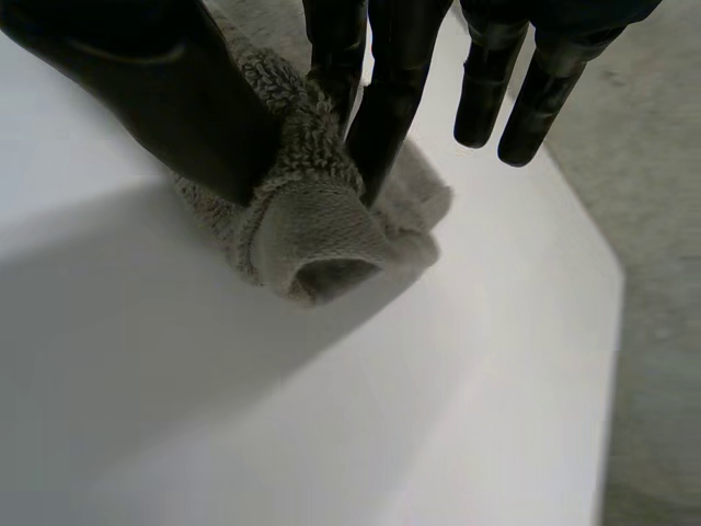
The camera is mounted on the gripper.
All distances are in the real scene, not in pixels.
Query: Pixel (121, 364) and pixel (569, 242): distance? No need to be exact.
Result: 48 cm
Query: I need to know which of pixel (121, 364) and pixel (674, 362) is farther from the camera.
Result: pixel (674, 362)
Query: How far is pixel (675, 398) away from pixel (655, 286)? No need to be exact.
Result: 17 cm
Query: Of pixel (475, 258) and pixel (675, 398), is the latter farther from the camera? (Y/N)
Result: Y
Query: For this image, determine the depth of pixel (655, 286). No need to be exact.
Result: 58 cm
